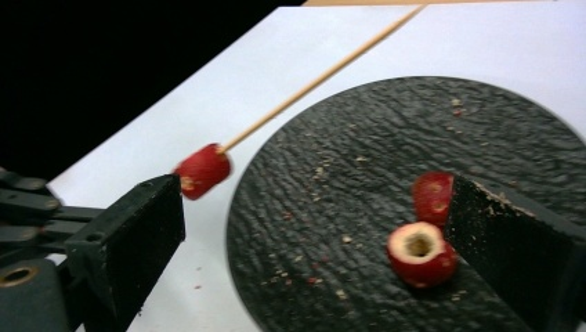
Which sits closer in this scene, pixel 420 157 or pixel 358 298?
pixel 358 298

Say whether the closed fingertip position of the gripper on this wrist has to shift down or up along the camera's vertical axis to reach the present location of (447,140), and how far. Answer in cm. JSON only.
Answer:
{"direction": "up", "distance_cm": 2.3}

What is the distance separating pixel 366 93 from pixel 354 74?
0.075 m

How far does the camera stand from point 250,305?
165mm

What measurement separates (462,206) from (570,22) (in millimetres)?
256

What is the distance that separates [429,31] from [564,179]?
8.61 inches

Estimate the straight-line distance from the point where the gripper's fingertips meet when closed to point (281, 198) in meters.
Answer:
0.110

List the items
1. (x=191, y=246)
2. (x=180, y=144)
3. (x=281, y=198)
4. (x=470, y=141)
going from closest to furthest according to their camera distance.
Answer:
(x=470, y=141) → (x=281, y=198) → (x=191, y=246) → (x=180, y=144)

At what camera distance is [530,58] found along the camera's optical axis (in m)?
0.228

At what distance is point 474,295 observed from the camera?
0.133 m

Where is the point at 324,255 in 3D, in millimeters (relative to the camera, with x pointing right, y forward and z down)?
(19, 180, 54)

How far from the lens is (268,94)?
1.167ft

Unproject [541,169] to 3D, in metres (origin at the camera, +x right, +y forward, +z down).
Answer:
(0.128, 0.153, 0.002)

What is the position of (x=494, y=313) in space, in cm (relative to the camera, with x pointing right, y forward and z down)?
(8.4, 12.4, 6.1)

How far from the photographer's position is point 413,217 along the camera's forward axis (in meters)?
0.174

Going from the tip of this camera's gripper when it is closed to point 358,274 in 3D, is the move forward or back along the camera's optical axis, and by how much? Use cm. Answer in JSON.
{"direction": "forward", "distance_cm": 5.1}

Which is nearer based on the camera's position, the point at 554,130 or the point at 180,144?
the point at 554,130

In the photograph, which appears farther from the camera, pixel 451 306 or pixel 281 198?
pixel 281 198

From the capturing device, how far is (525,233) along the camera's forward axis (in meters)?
0.067

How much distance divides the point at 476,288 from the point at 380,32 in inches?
11.72

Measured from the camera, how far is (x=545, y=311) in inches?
2.49

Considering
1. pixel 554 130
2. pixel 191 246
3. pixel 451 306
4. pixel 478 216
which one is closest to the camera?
pixel 478 216

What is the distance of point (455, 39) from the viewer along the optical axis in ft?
0.919

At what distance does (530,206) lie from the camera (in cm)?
6.9

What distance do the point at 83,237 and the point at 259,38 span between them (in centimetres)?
48.1

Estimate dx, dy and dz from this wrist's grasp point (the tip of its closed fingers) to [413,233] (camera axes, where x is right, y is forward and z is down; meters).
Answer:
(0.051, 0.035, 0.027)

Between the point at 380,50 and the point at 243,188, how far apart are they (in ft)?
0.700
